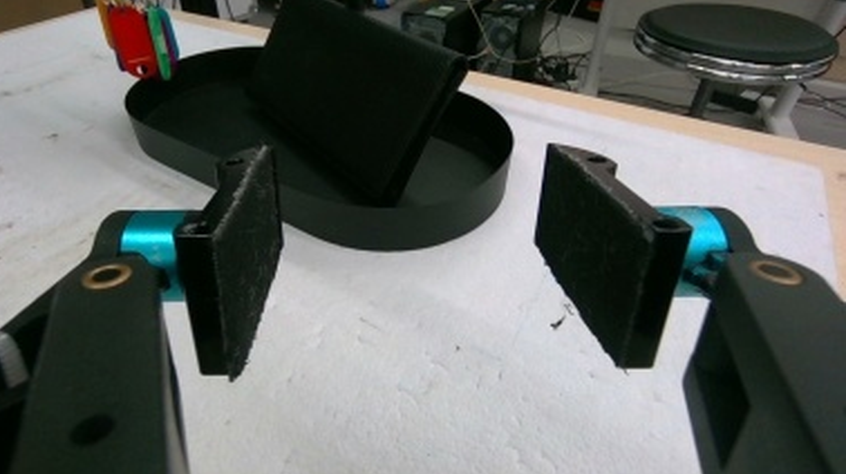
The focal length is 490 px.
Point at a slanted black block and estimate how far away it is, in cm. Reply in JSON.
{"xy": [356, 83], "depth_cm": 30.5}
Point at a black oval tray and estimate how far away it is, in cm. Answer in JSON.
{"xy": [345, 226], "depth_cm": 25.7}
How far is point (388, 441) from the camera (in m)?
0.18
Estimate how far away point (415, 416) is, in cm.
18.8
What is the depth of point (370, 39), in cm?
30.1
